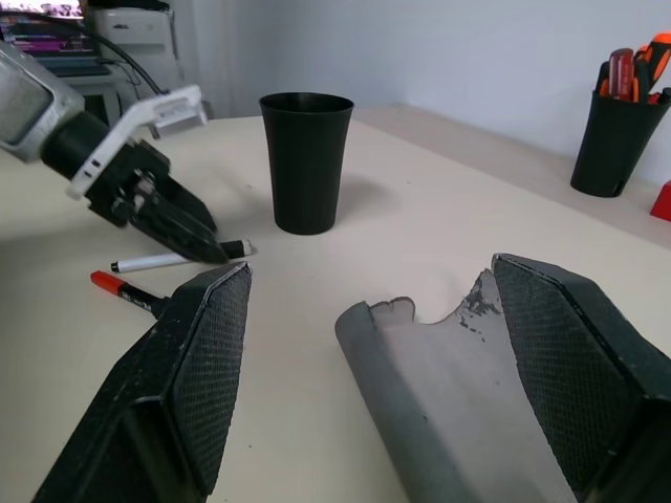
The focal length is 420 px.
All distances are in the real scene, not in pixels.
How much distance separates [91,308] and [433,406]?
0.236 meters

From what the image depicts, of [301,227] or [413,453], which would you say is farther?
[301,227]

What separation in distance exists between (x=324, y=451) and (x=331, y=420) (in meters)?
0.018

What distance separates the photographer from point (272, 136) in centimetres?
34.1

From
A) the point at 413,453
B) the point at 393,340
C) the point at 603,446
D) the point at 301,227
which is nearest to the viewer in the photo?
the point at 603,446

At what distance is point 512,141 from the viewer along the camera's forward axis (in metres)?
0.709

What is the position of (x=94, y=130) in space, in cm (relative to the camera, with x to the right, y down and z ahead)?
(-16.8, -8.6, 29.1)

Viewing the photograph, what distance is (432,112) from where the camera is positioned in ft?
2.704

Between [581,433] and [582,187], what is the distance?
1.770ft

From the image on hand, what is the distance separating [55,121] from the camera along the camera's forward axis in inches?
10.75

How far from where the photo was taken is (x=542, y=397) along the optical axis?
7.8cm

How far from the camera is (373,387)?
0.718 ft

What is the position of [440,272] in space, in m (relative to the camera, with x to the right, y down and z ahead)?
(0.091, 0.018, 0.344)

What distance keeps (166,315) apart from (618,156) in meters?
0.569

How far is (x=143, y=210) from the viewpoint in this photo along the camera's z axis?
298 mm

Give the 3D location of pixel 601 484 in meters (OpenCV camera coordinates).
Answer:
(0.042, 0.036, 0.063)

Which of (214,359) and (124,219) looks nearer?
(214,359)

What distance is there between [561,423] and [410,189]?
0.443 metres

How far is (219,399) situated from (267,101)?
334mm

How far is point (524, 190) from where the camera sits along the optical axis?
1.687 ft

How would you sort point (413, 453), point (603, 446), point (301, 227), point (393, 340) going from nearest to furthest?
point (603, 446) → point (413, 453) → point (393, 340) → point (301, 227)

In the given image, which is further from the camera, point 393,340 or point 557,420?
point 393,340

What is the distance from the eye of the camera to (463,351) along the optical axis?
26.4 centimetres
